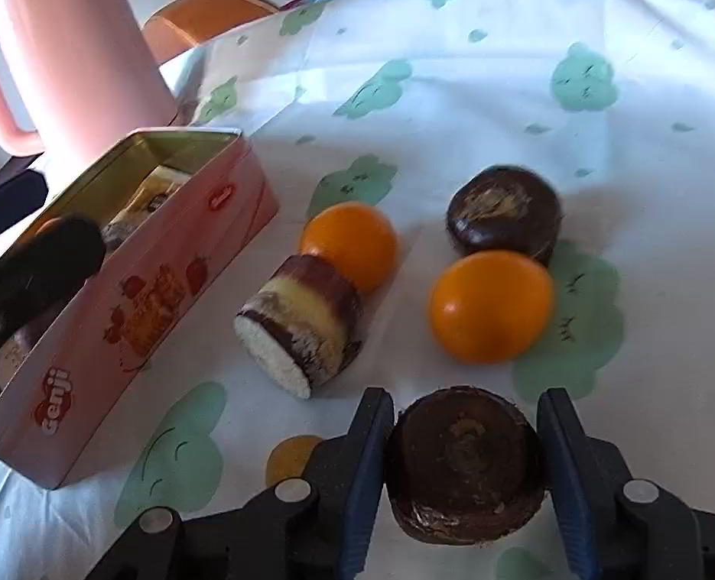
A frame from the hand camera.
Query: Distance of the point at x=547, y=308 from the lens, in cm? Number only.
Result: 13.5
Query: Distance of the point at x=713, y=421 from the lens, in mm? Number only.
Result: 104
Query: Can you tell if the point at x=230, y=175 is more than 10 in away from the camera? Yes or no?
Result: No
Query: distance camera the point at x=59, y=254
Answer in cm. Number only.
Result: 10.4
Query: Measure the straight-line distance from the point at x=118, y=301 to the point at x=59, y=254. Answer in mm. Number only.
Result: 85
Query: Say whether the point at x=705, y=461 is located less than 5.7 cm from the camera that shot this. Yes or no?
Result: No
